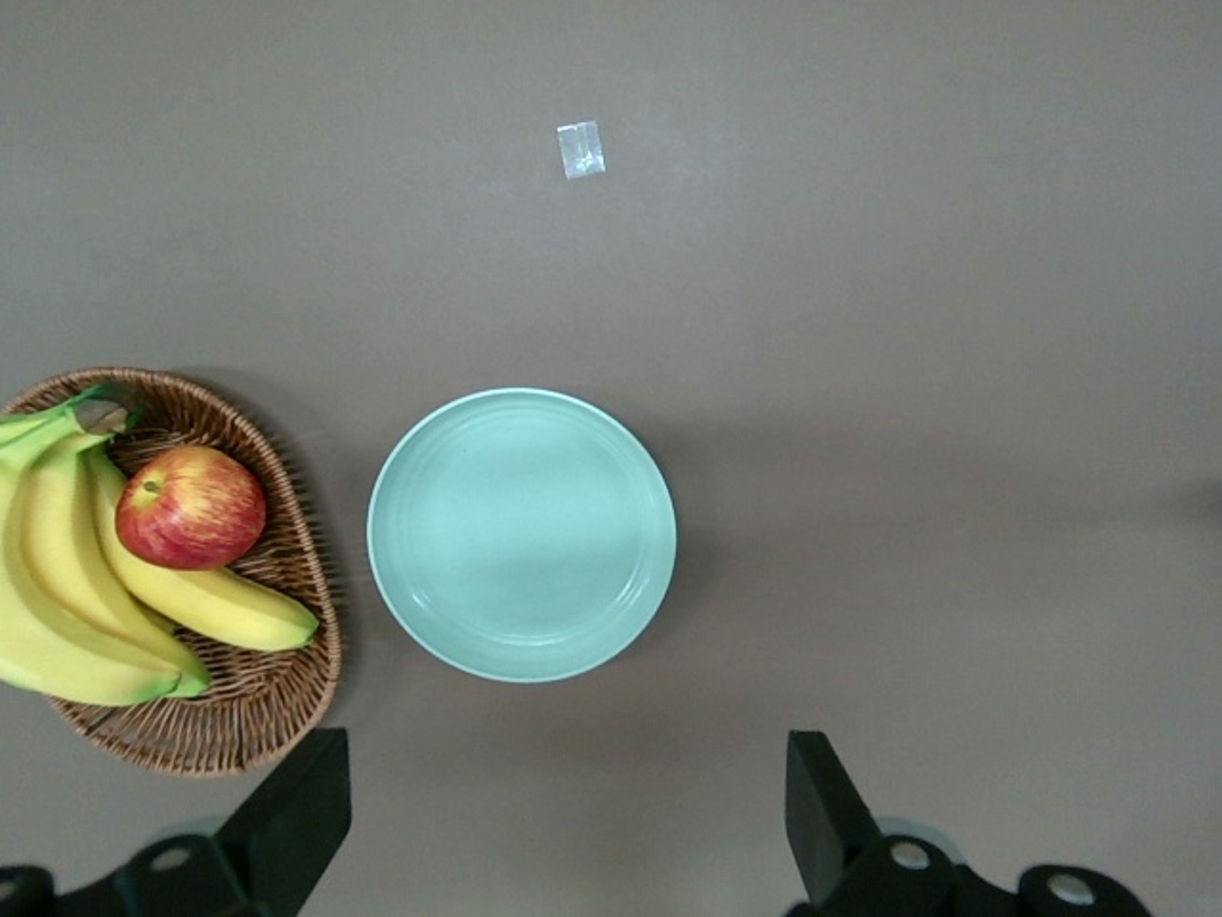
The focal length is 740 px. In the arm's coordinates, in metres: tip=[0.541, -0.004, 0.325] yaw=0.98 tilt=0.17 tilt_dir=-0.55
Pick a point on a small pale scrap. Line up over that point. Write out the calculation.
Small pale scrap: pixel (579, 138)
Spot straight below the gripper: (596, 436)
Error right in the picture: about -0.006 m
Error up in the picture: about 0.180 m
Picture right, in the arm's axes = (cos(yaw), sin(yaw)) = (cos(0.98), sin(0.98)) = (0.557, 0.830)
Picture up, in the arm's axes = (-sin(yaw), cos(yaw)) = (-0.830, 0.557)
Move = error right * picture right + error up * picture up = -0.006 * (0.557, 0.830) + 0.180 * (-0.830, 0.557) = (-0.153, 0.095) m
New position = tip + move = (0.541, -0.004) + (-0.153, 0.095) = (0.388, 0.091) m
Length of the move = sqrt((-0.153)^2 + 0.095^2) = 0.180 m
Lined up already (within 0.02 m)? 0.180 >= 0.02, so no
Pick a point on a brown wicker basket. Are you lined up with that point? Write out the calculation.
Brown wicker basket: pixel (264, 698)
Spot straight below the gripper: (596, 436)
Error right in the picture: about -0.237 m
Error up in the picture: about -0.180 m
Picture right, in the arm's axes = (cos(yaw), sin(yaw)) = (cos(0.98), sin(0.98)) = (0.557, 0.830)
Picture up, in the arm's axes = (-sin(yaw), cos(yaw)) = (-0.830, 0.557)
Move = error right * picture right + error up * picture up = -0.237 * (0.557, 0.830) + (-0.180) * (-0.830, 0.557) = (0.017, -0.297) m
New position = tip + move = (0.541, -0.004) + (0.017, -0.297) = (0.558, -0.301) m
Length of the move = sqrt(0.017^2 + (-0.297)^2) = 0.297 m
Lined up (within 0.02 m)? 0.297 >= 0.02, so no
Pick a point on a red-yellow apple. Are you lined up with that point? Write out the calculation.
Red-yellow apple: pixel (193, 507)
Spot straight below the gripper: (596, 436)
Error right in the picture: about -0.227 m
Error up in the picture: about -0.022 m
Picture right, in the arm's axes = (cos(yaw), sin(yaw)) = (cos(0.98), sin(0.98)) = (0.557, 0.830)
Picture up, in the arm's axes = (-sin(yaw), cos(yaw)) = (-0.830, 0.557)
Move = error right * picture right + error up * picture up = -0.227 * (0.557, 0.830) + (-0.022) * (-0.830, 0.557) = (-0.108, -0.201) m
New position = tip + move = (0.541, -0.004) + (-0.108, -0.201) = (0.433, -0.205) m
Length of the move = sqrt((-0.108)^2 + (-0.201)^2) = 0.228 m
Lined up (within 0.02 m)? 0.228 >= 0.02, so no
